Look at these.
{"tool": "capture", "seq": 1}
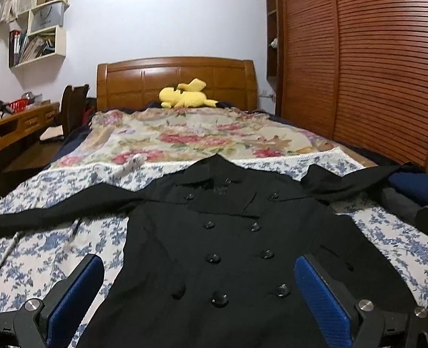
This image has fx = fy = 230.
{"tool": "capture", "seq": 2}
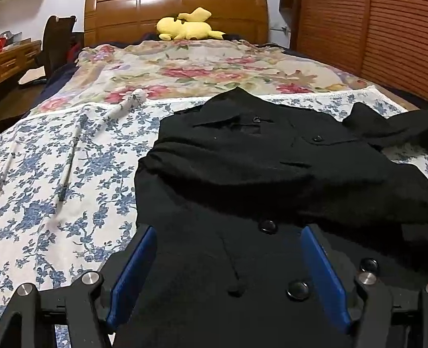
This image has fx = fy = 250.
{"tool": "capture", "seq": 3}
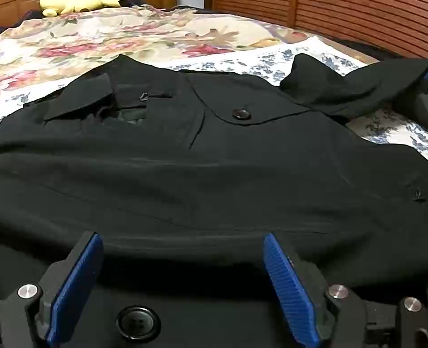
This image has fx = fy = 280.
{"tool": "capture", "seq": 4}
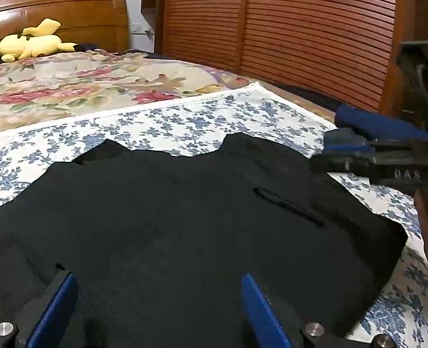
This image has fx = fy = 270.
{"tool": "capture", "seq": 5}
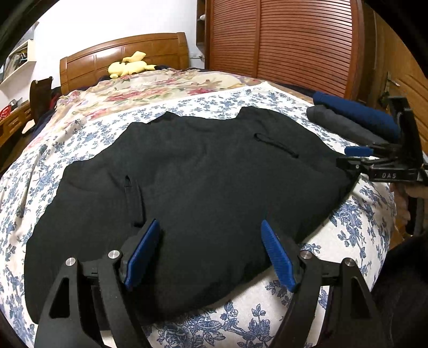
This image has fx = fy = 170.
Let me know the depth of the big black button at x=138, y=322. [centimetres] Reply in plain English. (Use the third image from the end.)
It's roughly 12.7 cm from the lens.
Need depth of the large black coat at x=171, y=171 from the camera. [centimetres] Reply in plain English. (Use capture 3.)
Looks like 21.5 cm.
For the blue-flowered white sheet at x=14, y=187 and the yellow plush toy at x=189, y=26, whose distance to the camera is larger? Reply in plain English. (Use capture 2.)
That would be the yellow plush toy.
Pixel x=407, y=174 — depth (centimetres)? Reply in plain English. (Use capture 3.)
Looks like 22.0 cm.
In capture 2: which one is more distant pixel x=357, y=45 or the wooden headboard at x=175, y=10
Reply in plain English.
The wooden headboard at x=175, y=10 is the farther one.
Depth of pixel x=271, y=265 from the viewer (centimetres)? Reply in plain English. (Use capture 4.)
It's roughly 20.3 cm from the lens.
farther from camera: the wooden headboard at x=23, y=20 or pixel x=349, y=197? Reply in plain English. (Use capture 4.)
The wooden headboard at x=23, y=20 sits farther back.
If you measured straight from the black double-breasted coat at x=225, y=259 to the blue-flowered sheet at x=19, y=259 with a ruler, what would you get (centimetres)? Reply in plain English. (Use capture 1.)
About 36.6 cm, straight-line.
